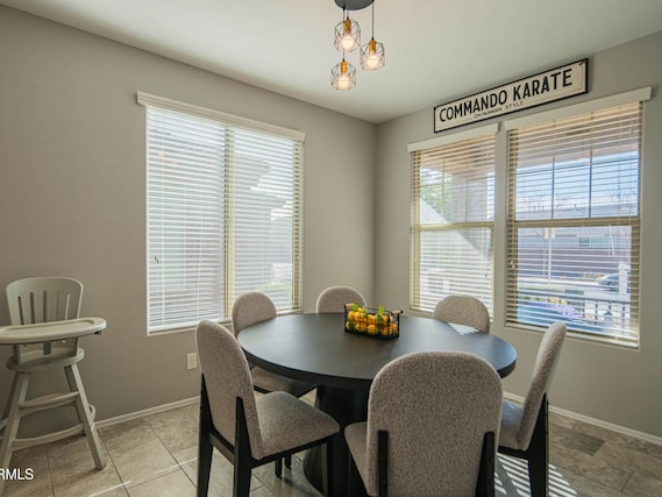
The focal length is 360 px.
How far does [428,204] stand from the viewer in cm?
389

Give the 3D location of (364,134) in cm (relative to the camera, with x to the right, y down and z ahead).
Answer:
(39, -134, 425)

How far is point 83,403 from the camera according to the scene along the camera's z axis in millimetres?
2018

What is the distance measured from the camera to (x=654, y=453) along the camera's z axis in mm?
2331

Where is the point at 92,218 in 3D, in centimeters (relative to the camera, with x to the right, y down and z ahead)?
(-166, -21, 246)

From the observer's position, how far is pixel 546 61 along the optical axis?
2.84m

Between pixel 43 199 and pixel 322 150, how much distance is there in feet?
8.08

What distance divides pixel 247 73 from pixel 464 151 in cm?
216

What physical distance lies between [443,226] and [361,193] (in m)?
1.02

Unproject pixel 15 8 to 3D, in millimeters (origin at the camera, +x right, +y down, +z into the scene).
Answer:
(-1959, -1488, 2182)

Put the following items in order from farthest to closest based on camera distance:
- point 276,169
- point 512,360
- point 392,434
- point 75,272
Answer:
point 276,169, point 75,272, point 512,360, point 392,434

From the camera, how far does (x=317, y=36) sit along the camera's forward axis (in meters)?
2.49

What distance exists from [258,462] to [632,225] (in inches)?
113

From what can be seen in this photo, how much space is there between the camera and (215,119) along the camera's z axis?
9.91 feet

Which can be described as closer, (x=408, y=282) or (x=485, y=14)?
(x=485, y=14)

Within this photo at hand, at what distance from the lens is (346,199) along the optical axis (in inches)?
159

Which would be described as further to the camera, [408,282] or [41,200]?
[408,282]

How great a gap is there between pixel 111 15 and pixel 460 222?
3.25 meters

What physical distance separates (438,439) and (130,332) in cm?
236

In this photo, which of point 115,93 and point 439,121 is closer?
point 115,93

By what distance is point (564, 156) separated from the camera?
2919 mm

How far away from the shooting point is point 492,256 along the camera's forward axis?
3.35 meters

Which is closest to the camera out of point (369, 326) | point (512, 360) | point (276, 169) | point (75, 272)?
point (512, 360)
